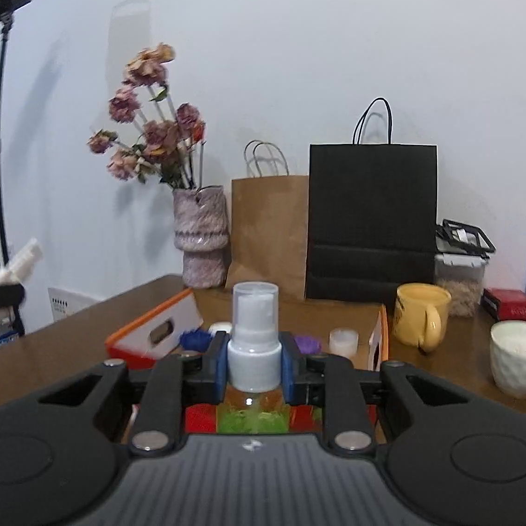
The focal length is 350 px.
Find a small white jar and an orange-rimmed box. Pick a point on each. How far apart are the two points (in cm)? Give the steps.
Small white jar: pixel (343, 340), depth ≈ 49.4 cm
Orange-rimmed box: pixel (155, 329), depth ≈ 49.1 cm
Offset across the image ≈ 28.0 cm
Depth offset = 49.4 - 49.1 = 0.3 cm
Distance = √(offset across the image² + depth offset²) = √(28.0² + 0.3²) = 28.0 cm
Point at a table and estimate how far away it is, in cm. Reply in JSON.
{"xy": [457, 371], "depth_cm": 41.1}
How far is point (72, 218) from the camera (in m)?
1.18
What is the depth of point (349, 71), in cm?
67.1
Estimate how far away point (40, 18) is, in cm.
108.4
